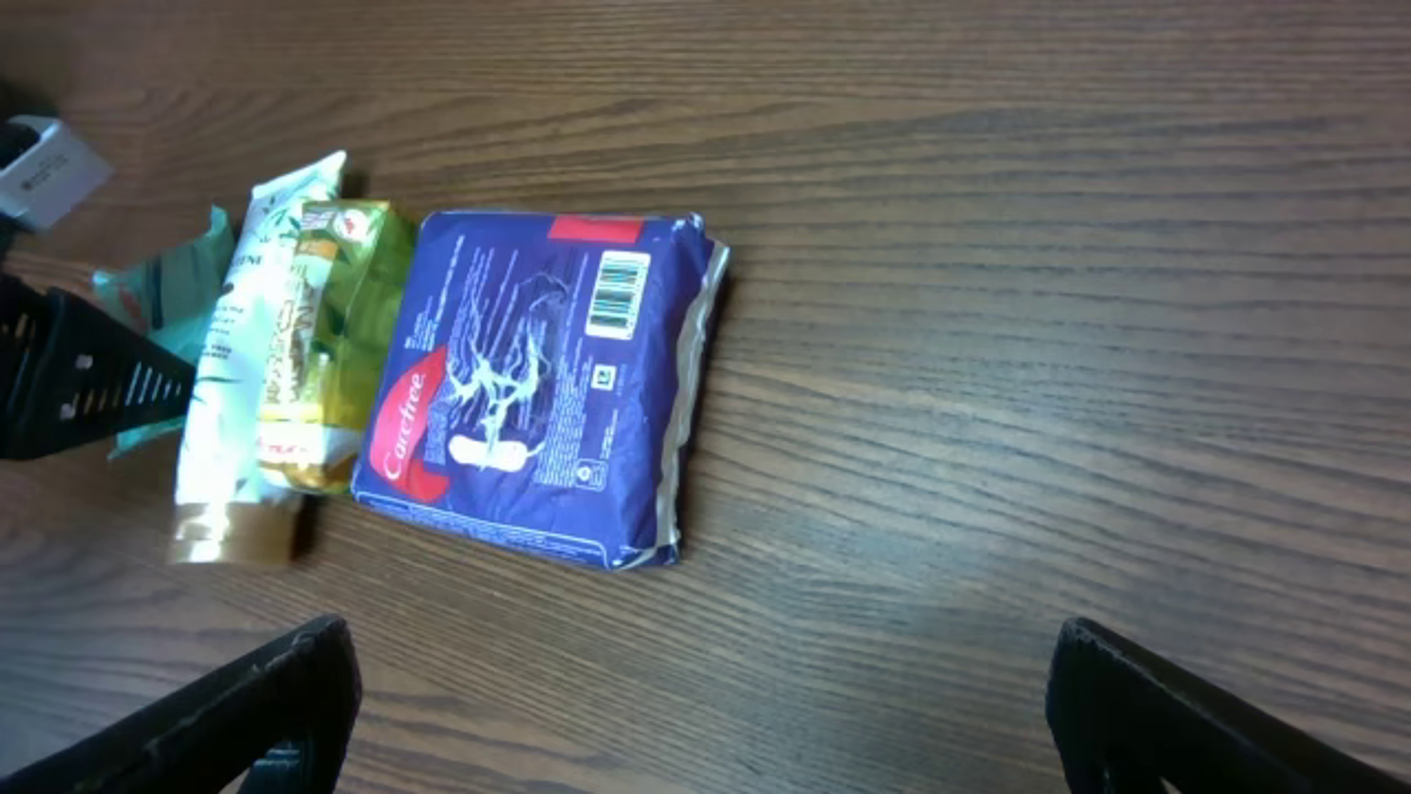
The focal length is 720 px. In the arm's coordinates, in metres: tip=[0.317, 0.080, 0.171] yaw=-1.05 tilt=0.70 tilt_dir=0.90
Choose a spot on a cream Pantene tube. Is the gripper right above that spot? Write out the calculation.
Cream Pantene tube: at (237, 510)
Spot straight below the gripper: (845, 588)
Error right in the image ≈ -0.254 m
Error up in the image ≈ 0.028 m
Image right, in the arm's axes = (cos(yaw), sin(yaw)) = (cos(-1.05), sin(-1.05)) = (0.498, -0.867)
Image up, in the arm's axes = (-sin(yaw), cos(yaw)) = (0.867, 0.498)
Move = error right × image right + error up × image up = -0.254 × (0.498, -0.867) + 0.028 × (0.867, 0.498) = (-0.102, 0.234) m
Goal = tip + move = (0.317, 0.080) + (-0.102, 0.234) = (0.215, 0.314) m
Distance to move = √((-0.102)² + 0.234²) = 0.255 m
Lined up (within 0.02 m)? 0.255 ≥ 0.02, so no
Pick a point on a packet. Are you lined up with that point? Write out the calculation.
Packet: at (541, 373)
Spot straight below the gripper: (845, 588)
Error right in the image ≈ -0.098 m
Error up in the image ≈ 0.075 m
Image right, in the arm's axes = (cos(yaw), sin(yaw)) = (cos(-1.05), sin(-1.05)) = (0.498, -0.867)
Image up, in the arm's axes = (-sin(yaw), cos(yaw)) = (0.867, 0.498)
Move = error right × image right + error up × image up = -0.098 × (0.498, -0.867) + 0.075 × (0.867, 0.498) = (0.016, 0.122) m
Goal = tip + move = (0.317, 0.080) + (0.016, 0.122) = (0.333, 0.202) m
Distance to move = √(0.016² + 0.122²) = 0.123 m
Lined up (within 0.02 m)? 0.123 ≥ 0.02, so no
